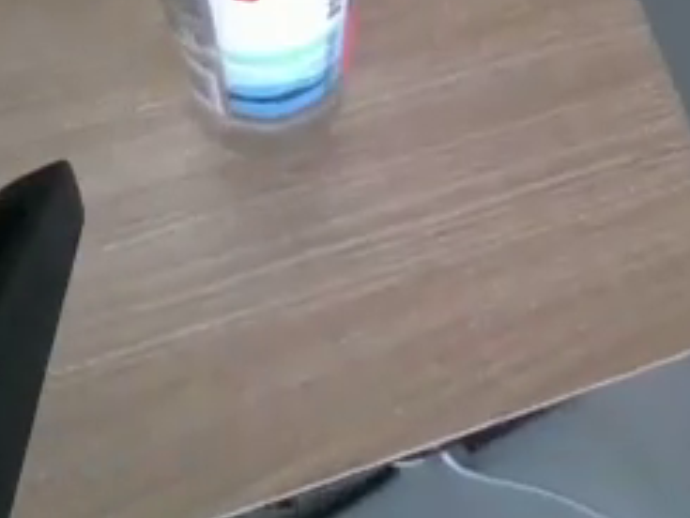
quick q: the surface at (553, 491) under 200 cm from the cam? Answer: yes
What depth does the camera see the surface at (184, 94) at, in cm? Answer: 34.8 cm
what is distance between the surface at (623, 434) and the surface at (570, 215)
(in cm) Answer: 77.9 cm
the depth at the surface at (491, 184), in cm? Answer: 34.1 cm
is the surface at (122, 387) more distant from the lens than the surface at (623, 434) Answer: no
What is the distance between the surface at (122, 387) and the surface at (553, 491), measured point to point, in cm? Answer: 80.2 cm
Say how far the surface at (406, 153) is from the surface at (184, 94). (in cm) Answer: 8.7 cm
